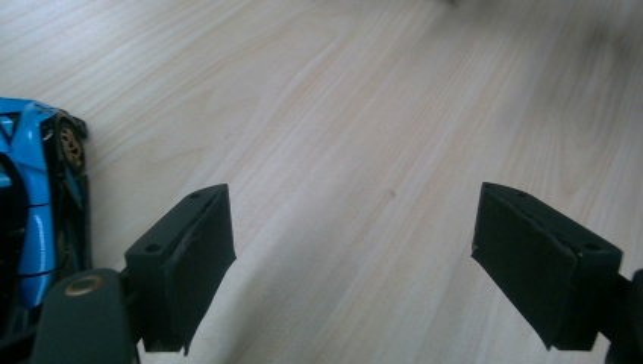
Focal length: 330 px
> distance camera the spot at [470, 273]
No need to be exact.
Approximately 150 mm.
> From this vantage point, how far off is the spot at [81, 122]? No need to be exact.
Approximately 153 mm.
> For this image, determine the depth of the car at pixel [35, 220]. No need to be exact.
Approximately 111 mm.
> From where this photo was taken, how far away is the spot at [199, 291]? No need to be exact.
Approximately 76 mm.
